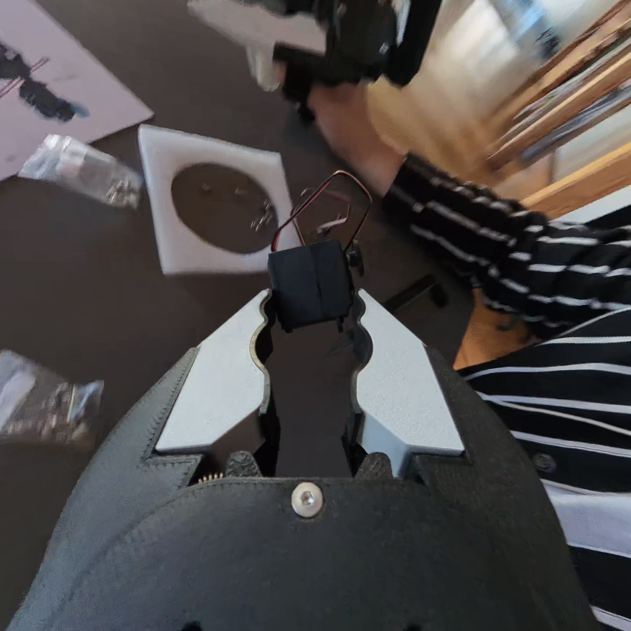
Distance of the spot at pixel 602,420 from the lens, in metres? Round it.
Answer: 0.2
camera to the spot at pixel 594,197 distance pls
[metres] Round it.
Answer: 1.6
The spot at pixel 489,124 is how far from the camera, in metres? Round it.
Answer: 3.9
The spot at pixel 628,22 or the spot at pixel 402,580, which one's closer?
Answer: spot at pixel 402,580
